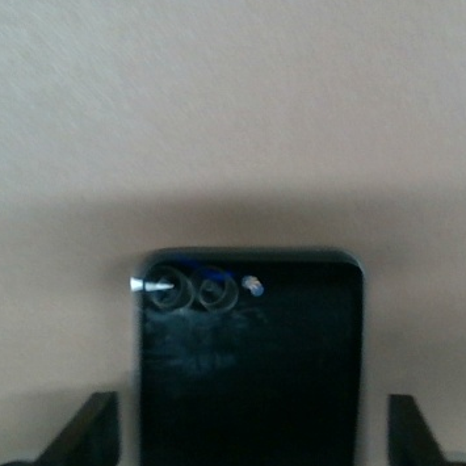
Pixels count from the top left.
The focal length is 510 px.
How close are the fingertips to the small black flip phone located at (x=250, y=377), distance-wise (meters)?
About 0.018 meters
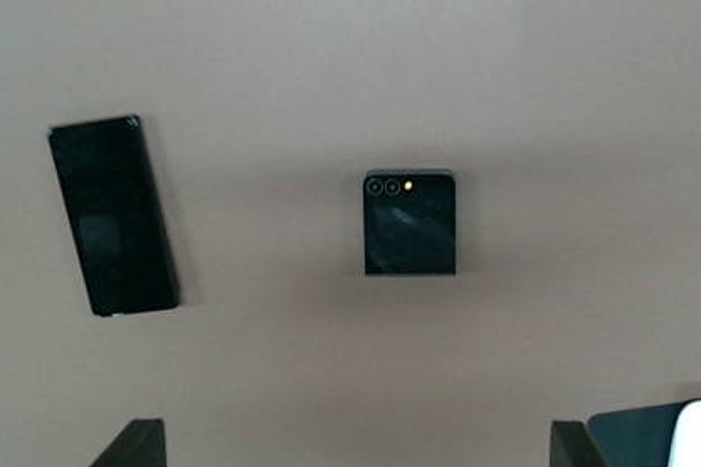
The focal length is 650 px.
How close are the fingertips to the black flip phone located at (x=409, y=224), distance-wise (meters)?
About 0.341 meters
